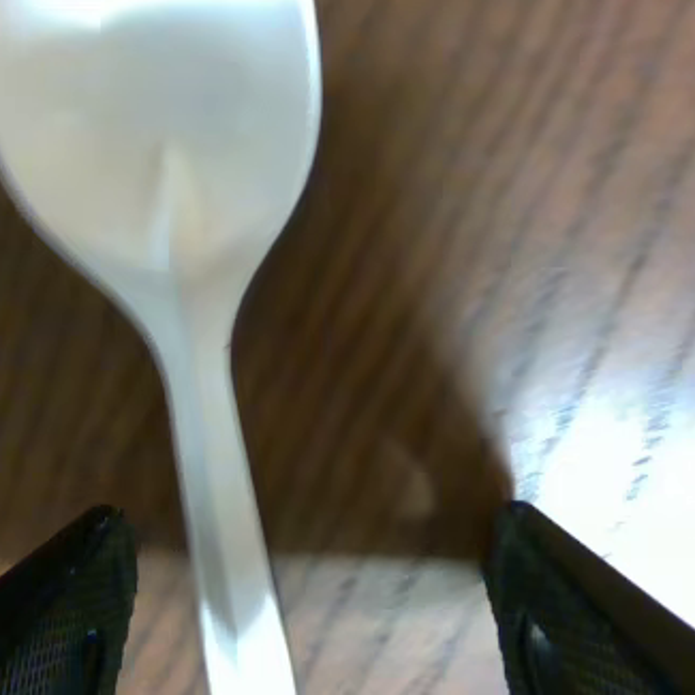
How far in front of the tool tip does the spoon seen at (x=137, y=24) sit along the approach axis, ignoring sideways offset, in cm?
1.4cm

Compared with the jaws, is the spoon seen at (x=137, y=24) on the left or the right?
Left

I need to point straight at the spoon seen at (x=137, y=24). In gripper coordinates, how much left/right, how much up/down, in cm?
Left 1.8cm; up 6.8cm

